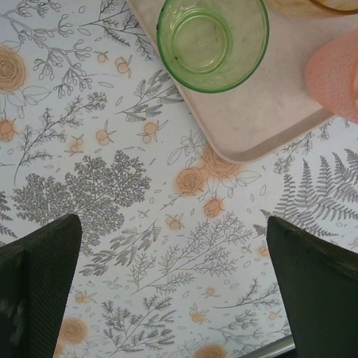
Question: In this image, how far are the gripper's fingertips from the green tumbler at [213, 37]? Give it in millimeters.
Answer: approx 194 mm

